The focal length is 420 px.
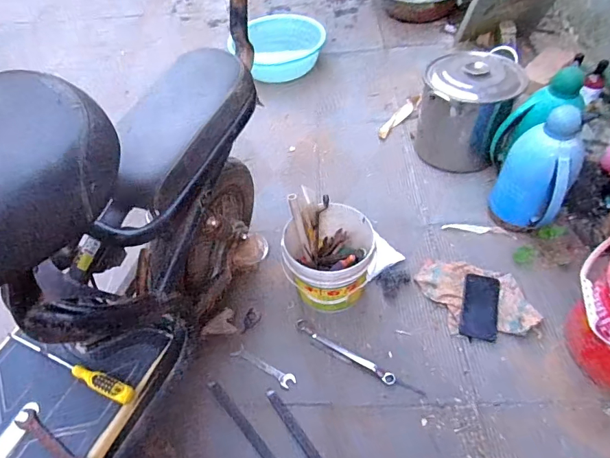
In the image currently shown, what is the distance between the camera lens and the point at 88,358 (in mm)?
670

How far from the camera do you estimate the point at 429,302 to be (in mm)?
1017

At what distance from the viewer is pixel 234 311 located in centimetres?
102.5

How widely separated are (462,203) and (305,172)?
1.609ft

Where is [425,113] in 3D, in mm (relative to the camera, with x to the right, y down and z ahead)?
(361, -348, 1309)

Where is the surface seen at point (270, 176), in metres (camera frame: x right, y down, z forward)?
(-0.115, -0.168, 1.370)

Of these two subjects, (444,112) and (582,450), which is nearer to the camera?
(582,450)

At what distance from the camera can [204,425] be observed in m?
0.83

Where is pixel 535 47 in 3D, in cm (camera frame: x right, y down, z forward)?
(102.7, -81.2, 196.0)

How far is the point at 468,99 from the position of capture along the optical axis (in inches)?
48.10

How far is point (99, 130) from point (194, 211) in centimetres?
25.1

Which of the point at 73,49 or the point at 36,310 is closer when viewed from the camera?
the point at 36,310

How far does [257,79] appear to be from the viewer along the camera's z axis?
1.64 m

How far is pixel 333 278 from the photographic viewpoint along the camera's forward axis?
2.934ft

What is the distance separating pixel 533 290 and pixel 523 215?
187mm

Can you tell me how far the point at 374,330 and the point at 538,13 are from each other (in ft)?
5.18

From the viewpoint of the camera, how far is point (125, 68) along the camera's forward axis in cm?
199.5

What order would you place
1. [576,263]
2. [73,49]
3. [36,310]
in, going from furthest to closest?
[73,49], [576,263], [36,310]

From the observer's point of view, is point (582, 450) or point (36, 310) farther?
point (582, 450)

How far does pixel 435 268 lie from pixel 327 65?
1122 mm

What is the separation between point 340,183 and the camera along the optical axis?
133.9 centimetres

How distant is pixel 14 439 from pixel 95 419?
0.367 feet

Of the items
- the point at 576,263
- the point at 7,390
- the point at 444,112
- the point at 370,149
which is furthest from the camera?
the point at 370,149
